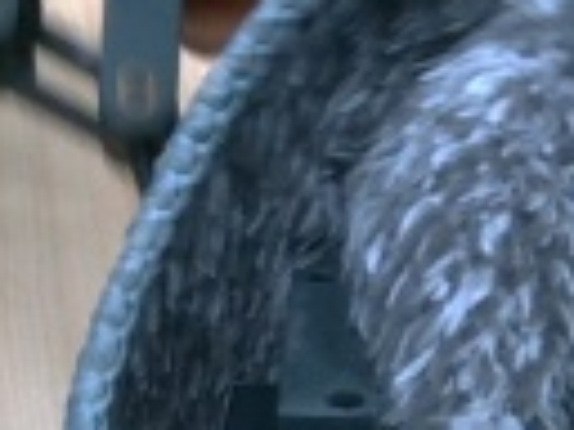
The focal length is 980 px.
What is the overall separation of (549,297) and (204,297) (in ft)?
0.111

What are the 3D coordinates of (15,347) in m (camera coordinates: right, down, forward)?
(-0.071, 0.035, 0.260)

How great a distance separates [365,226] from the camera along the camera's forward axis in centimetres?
8.4

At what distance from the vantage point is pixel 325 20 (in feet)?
0.292

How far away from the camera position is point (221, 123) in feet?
0.298

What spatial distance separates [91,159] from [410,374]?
263 mm

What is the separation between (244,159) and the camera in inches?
3.63

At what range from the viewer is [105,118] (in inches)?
4.87

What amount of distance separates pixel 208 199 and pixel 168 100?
3.5 cm

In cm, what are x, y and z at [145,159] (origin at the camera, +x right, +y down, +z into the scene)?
(-1.8, -0.7, 12.8)

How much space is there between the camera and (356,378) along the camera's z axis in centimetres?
7.8

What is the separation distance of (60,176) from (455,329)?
0.258 m

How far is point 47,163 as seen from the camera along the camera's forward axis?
12.67 inches

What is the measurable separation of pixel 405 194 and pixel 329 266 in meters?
0.015

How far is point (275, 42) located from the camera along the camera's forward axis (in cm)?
8.9

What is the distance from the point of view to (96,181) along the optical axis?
1.037 ft

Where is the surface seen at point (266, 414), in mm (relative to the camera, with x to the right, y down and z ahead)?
(-2, 17, 84)
